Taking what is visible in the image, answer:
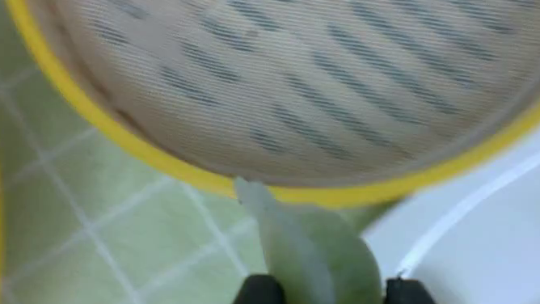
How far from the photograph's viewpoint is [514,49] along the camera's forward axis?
308 millimetres

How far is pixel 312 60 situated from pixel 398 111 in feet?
0.143

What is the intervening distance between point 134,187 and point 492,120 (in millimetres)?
160

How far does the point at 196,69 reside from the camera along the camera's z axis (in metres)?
0.313

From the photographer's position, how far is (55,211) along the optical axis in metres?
0.335

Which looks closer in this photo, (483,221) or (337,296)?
(337,296)

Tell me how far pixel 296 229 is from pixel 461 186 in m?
0.216

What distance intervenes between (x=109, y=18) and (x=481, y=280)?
7.69 inches

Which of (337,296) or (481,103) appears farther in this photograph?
(481,103)

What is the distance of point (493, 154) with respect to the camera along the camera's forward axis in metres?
0.275

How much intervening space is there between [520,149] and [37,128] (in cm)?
21.4

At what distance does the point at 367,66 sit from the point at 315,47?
2.4 cm

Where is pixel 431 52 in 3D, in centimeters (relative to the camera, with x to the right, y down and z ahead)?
(7.0, -4.3, 31.3)

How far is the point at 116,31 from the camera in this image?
0.310 metres

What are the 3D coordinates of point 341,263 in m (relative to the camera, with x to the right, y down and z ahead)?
(0.010, 0.016, 0.105)

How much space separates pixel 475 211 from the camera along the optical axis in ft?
1.034

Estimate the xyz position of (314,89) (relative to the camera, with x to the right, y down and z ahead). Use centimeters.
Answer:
(1.9, -2.7, 31.4)

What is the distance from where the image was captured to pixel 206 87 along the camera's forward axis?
12.30 inches

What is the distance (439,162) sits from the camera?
27.9cm

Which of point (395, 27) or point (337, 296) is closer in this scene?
point (337, 296)

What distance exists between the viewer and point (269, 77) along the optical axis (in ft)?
1.031
